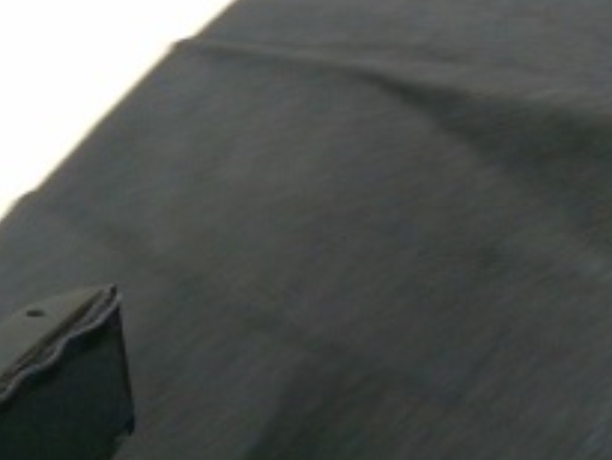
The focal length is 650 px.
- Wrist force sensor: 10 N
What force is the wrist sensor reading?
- 10 N
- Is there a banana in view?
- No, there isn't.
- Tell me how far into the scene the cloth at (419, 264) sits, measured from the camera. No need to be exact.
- 198 mm
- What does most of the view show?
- Most of the view is filled by a dark grey, fabric-like surface with soft folds.
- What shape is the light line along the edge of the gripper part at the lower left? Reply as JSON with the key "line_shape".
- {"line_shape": "wavy"}
